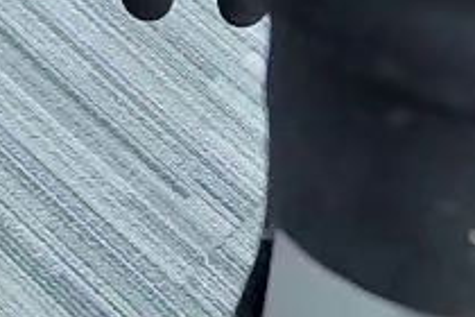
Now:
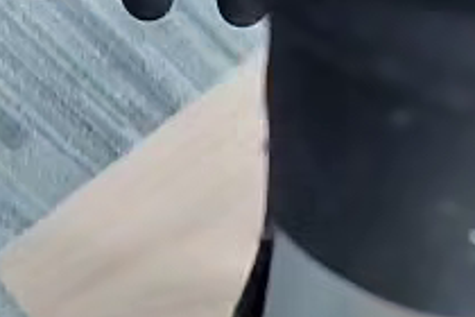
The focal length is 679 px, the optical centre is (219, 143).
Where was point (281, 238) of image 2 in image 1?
on the gripper
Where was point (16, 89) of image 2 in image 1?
out of view
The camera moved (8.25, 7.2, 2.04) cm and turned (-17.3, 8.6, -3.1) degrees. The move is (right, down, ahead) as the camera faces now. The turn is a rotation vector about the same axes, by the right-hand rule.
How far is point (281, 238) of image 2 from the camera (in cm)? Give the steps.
Match in image 1: it moves with the camera, so can't triangulate
Estimated depth ≈ 5.9 cm
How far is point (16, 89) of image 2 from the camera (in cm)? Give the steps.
Match in image 1: out of view, so can't triangulate
Estimated depth ≈ 70.9 cm
